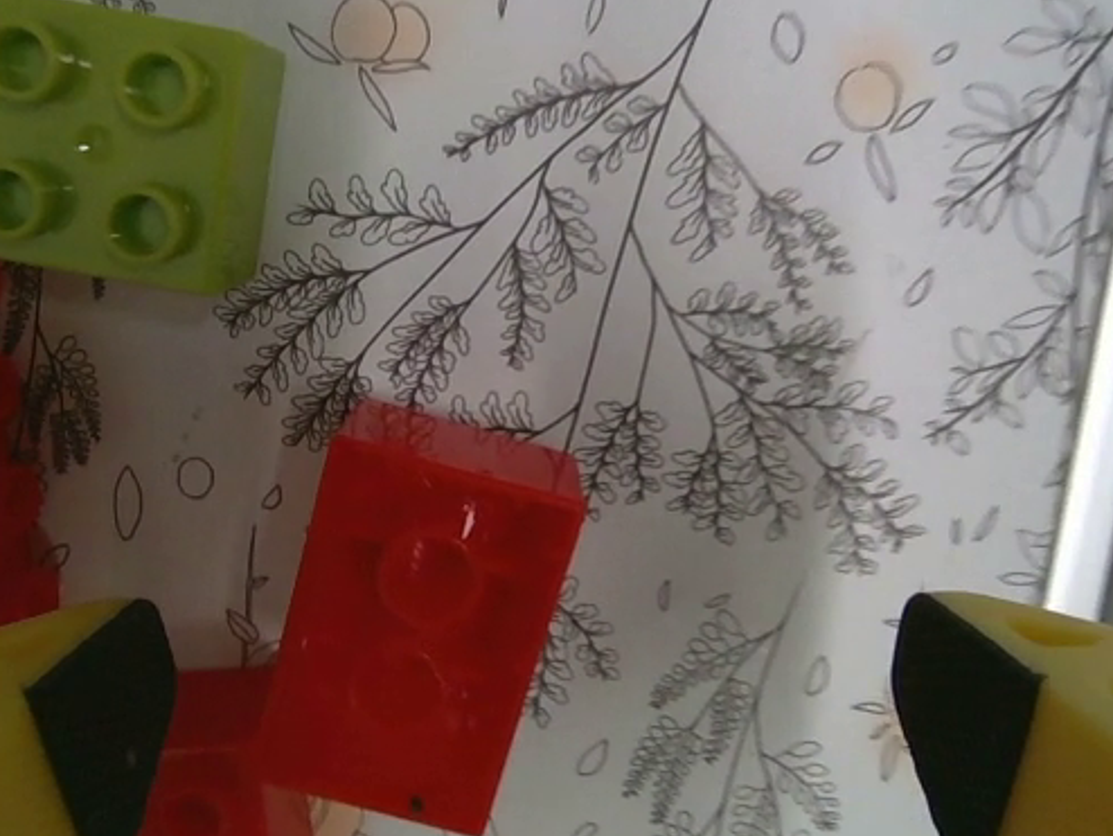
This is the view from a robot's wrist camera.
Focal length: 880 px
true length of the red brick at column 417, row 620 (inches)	2.0
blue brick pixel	not in frame
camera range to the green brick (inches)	4.0
